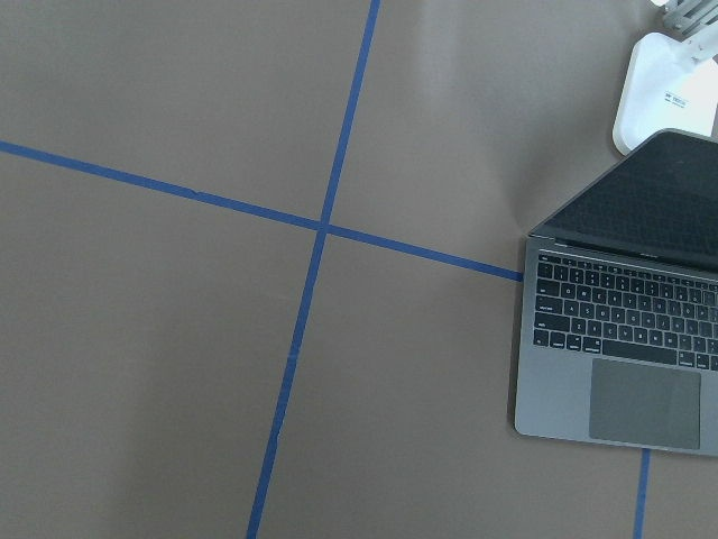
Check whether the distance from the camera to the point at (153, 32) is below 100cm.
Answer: yes
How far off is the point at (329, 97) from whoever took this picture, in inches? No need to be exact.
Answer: It's about 22in away.
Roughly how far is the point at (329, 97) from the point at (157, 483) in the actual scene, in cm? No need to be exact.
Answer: About 43cm apart.
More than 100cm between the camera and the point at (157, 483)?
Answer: no
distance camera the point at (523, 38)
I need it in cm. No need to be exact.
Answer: I'd estimate 63cm.
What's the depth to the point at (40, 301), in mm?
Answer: About 487mm from the camera.
